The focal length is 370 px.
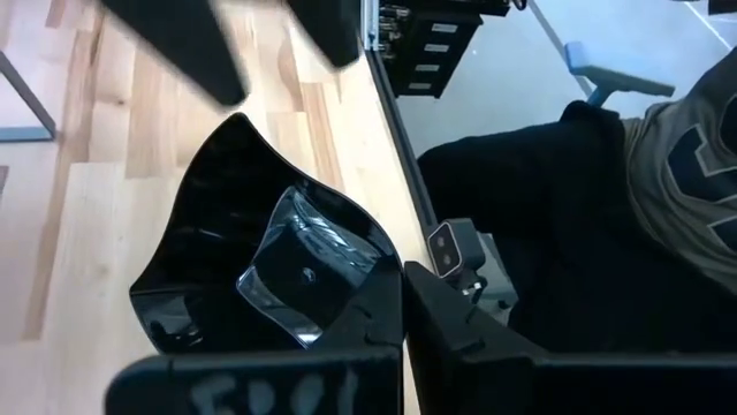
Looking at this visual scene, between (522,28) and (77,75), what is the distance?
93.58 inches

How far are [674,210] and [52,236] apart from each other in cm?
83.1

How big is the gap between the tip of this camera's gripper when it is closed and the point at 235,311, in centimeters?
6.9

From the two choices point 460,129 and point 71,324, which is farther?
point 460,129

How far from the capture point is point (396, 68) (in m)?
0.68

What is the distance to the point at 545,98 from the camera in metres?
1.90

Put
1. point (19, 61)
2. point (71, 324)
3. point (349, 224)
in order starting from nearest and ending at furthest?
point (349, 224) < point (71, 324) < point (19, 61)

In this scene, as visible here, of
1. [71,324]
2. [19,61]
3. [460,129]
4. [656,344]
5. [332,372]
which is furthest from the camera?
[460,129]

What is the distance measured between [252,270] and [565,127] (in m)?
0.83

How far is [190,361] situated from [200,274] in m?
0.11

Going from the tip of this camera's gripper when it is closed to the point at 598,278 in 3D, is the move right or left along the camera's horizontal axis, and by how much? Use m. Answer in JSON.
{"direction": "right", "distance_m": 0.395}

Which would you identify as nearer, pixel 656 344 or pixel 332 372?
pixel 332 372

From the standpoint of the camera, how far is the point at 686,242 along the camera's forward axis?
610mm

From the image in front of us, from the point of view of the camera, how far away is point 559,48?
2185mm

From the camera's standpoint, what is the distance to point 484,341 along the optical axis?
0.06 meters

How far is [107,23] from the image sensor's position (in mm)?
426

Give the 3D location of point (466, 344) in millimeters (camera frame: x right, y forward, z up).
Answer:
(16, 61, -22)

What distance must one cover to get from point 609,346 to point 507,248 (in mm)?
282

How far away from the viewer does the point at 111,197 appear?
12.97 inches

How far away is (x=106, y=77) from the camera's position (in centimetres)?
39.0

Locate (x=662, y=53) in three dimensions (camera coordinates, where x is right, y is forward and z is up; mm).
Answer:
(1888, 2392, 1021)

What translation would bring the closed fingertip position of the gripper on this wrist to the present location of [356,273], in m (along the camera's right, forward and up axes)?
(-0.015, 0.016, -0.002)

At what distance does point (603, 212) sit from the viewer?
2.289 feet

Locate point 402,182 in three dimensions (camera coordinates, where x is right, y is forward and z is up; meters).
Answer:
(0.034, 0.414, 0.031)

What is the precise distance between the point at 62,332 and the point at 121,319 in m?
0.04

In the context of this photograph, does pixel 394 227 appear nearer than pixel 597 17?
Yes

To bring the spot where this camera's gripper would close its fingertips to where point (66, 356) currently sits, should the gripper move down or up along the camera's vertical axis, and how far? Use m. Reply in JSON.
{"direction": "down", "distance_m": 0.086}
